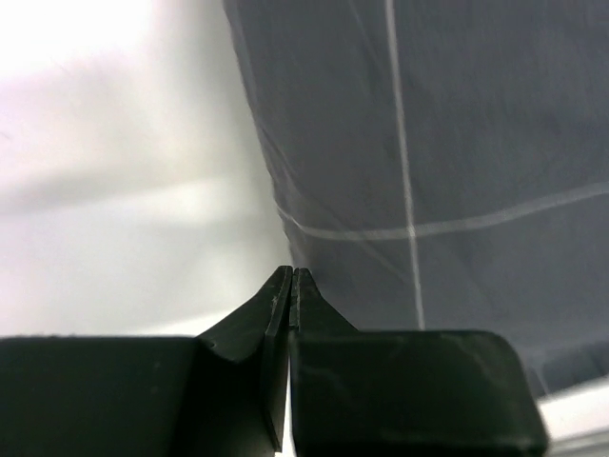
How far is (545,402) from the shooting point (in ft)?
0.94

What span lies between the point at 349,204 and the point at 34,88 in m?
0.17

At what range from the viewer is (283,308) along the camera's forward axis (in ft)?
0.33

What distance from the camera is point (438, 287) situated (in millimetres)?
229

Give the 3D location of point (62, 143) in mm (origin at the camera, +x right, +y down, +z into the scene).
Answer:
(-127, -47, 191)

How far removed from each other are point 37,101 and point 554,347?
1.145ft

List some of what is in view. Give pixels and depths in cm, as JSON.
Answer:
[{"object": "pillowcase", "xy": [457, 143], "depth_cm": 19.4}]

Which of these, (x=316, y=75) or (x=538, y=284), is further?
(x=538, y=284)

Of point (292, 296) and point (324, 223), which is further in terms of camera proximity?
point (324, 223)

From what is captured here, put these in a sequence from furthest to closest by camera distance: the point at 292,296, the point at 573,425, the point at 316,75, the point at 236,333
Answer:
1. the point at 573,425
2. the point at 316,75
3. the point at 292,296
4. the point at 236,333

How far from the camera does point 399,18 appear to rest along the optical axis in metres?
0.17

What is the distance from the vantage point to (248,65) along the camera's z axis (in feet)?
0.58

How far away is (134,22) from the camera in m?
0.17

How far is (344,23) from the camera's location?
16.5 cm

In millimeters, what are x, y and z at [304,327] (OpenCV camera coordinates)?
(0, 21, 85)

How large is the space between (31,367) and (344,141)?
171mm

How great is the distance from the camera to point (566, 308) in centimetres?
24.2

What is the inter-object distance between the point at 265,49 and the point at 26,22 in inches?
4.39
